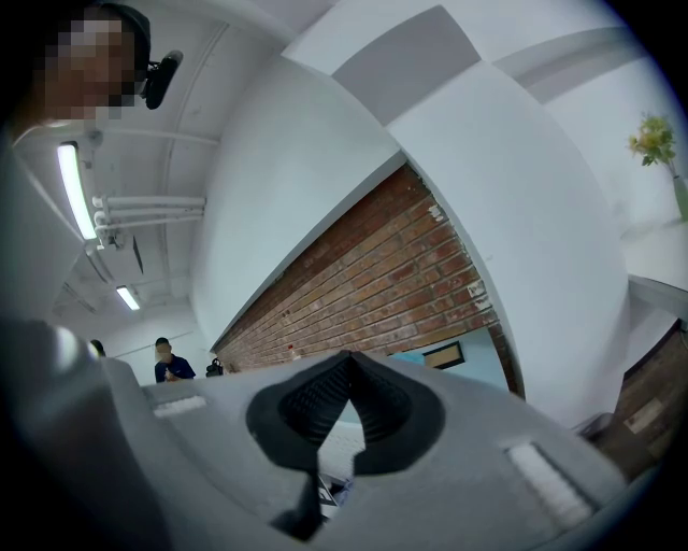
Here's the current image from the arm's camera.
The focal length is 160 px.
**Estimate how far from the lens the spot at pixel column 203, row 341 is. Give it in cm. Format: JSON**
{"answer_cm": 305.5}

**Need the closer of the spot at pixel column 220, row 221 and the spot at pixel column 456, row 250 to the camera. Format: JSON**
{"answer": "spot at pixel column 456, row 250"}

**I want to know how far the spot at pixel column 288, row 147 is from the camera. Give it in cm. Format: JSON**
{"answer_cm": 67.5}

